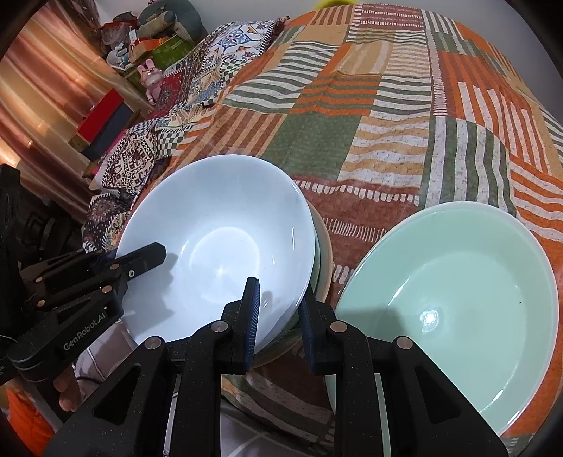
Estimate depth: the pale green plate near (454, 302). In camera coordinates, the pale green plate near (454, 302) has a depth of 106 millimetres.
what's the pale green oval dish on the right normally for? serving or holding food
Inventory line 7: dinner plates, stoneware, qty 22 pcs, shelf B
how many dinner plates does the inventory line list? It lists 22 pcs.
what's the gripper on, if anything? Its black fingers are at the rim of the white bowl.
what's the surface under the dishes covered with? a striped, multicoloured cloth
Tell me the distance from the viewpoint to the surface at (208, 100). The z-distance from the camera to the surface at (208, 100) is 403 millimetres.
